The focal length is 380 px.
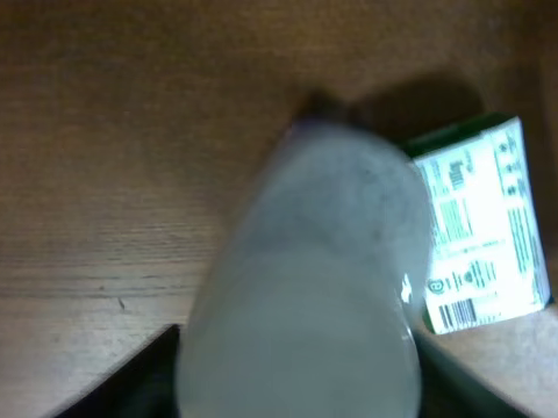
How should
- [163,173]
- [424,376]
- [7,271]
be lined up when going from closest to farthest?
[424,376] < [163,173] < [7,271]

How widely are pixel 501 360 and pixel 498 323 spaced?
2.5 centimetres

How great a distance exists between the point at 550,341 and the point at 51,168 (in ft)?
0.89

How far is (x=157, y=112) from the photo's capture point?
0.17m

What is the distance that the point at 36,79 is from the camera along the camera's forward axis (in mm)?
173

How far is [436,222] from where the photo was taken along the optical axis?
0.15 m

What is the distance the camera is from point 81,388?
0.768 feet

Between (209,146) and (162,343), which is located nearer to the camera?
(162,343)

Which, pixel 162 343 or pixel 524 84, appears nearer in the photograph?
pixel 162 343

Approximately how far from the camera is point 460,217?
0.15 meters

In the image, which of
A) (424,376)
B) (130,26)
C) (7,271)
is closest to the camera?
(424,376)

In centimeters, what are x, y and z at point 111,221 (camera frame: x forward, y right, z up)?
(19.4, -8.5, -0.6)

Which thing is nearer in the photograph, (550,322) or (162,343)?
(162,343)

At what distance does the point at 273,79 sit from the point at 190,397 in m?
0.13

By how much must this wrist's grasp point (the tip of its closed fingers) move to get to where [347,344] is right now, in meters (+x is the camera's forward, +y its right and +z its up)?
(-0.025, 0.010, 0.009)

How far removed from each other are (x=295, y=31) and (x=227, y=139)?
5.5 centimetres

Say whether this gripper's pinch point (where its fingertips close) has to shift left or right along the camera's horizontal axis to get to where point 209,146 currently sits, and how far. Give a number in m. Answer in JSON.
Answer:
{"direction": "left", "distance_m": 0.035}

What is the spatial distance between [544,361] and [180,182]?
0.22m

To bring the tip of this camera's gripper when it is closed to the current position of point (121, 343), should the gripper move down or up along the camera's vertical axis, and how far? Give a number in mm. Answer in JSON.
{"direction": "down", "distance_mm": 43}

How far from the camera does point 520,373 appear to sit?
203mm

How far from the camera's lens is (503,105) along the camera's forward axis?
15.8 centimetres

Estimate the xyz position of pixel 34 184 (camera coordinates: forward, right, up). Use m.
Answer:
(0.191, -0.121, 0.012)

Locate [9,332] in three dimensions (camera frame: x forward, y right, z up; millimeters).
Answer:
(224, -157, -72)

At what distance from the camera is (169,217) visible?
0.624 ft

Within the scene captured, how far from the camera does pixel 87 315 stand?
21.5 cm

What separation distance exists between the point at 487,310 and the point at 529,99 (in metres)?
0.09

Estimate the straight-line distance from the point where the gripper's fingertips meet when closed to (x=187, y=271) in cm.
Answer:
11.6
